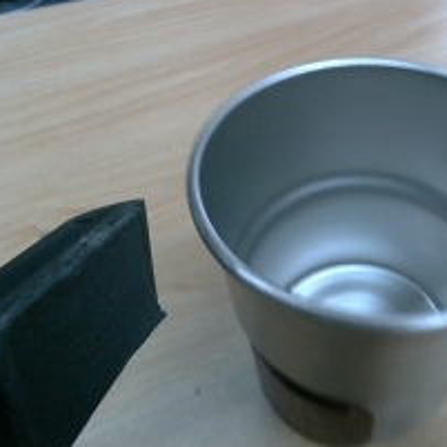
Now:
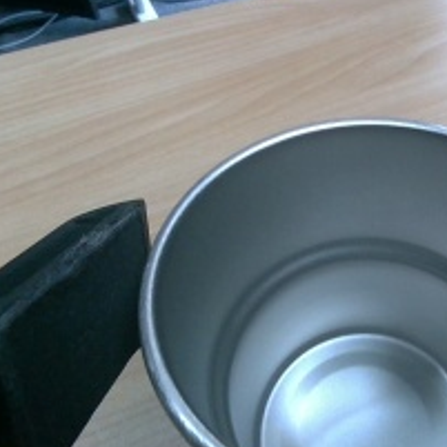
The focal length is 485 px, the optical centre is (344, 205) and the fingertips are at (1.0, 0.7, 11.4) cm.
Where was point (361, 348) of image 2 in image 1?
[356, 277]
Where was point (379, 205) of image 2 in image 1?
[378, 136]
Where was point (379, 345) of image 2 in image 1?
[372, 276]
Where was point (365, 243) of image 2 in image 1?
[363, 175]
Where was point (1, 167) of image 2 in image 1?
[25, 113]
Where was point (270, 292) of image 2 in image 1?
[278, 216]
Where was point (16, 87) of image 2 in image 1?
[36, 41]
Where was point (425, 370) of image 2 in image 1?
[412, 297]
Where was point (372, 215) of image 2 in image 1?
[372, 145]
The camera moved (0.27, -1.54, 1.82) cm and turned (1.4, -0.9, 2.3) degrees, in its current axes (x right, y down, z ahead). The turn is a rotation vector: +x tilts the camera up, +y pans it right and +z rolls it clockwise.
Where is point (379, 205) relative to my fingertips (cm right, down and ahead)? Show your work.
In image 1: (378, 136)
Lens distortion: small
Corrected for the turn = (378, 136) rotated by (-1.4, 0.9, -2.3) degrees = (383, 147)
Shift in y = 147 − 205 = -58 px
Pixels from centre = 147 − 205 = -58 px
Depth = (focal length × move down − pixels from centre × move ahead) / shift = (485 × (-1.54) − (-58) × 1.82) / (-58) = (-746.9 − (-105.56)) / (-58) = -641.34 / (-58) = 11.1 cm
Right of the camera = (x − centre x) × depth / focal length = (379 − 344) × 11.1 / 485 = 0.8 cm
Down from the camera = (y − centre y) × depth / focal length = (205 − 205) × 11.1 / 485 = 0.0 cm
Offset = (right, down, depth) − fingertips = (0.8, 0.0, 11.1) − (1.0, 0.7, 11.4) = (-0.2, -0.7, -0.3) cm
If I closed now, would that point be between the fingertips? yes
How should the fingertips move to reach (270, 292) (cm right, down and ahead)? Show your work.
In image 1: (278, 216)
Lens distortion: small
Corrected for the turn = (278, 216) rotated by (-1.4, 0.9, -2.3) degrees = (286, 230)
Shift in y = 230 − 292 = -62 px
Pixels from centre = 230 − 205 = 25 px
Depth = (focal length × move down − pixels from centre × move ahead) / shift = (485 × (-1.54) − 25 × 1.82) / (-62) = (-746.9 − 45.5) / (-62) = -792.4 / (-62) = 12.8 cm
Right of the camera = (x − centre x) × depth / focal length = (270 − 344) × 12.8 / 485 = -2.0 cm
Down from the camera = (y − centre y) × depth / focal length = (292 − 205) × 12.8 / 485 = 2.3 cm
Offset = (right, down, depth) − fingertips = (-2.0, 2.3, 12.8) − (1.0, 0.7, 11.4) = (-3.0, 1.6, 1.4) cm
If I closed now, would that point be between the fingertips? no
